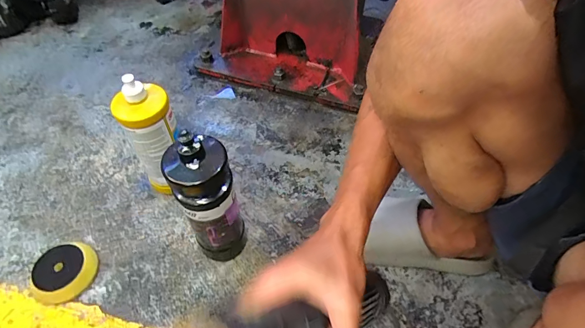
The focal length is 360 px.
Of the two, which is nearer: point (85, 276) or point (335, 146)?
point (85, 276)

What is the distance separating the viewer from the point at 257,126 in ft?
2.617

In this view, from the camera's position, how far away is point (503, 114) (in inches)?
8.98

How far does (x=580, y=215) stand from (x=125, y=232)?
64.0 cm

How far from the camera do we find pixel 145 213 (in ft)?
2.164

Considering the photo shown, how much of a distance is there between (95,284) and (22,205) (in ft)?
0.771

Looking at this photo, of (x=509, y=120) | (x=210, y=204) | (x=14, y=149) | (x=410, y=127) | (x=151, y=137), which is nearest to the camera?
(x=509, y=120)

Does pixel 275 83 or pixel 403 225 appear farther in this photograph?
pixel 275 83

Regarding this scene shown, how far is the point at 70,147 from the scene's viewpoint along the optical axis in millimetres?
747

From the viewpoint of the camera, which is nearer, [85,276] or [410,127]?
[410,127]

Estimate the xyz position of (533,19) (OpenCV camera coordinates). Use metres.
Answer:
(0.124, -0.075, 0.186)

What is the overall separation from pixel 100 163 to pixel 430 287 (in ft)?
2.164

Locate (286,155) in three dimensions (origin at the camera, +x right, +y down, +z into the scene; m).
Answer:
(-0.013, -0.018, 0.751)

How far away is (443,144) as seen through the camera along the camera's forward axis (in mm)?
274

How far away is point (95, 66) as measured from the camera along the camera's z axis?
0.900 metres

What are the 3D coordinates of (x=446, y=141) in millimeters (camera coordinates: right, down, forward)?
(115, -17, 269)

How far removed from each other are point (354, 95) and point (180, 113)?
0.401 metres

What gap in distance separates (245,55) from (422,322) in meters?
0.699

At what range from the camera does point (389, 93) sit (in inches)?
9.81

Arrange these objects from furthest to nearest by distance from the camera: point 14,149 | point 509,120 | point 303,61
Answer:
point 303,61 > point 14,149 > point 509,120

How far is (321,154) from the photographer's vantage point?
75.6 centimetres

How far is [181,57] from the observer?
0.955 meters

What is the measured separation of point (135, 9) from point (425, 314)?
1046mm
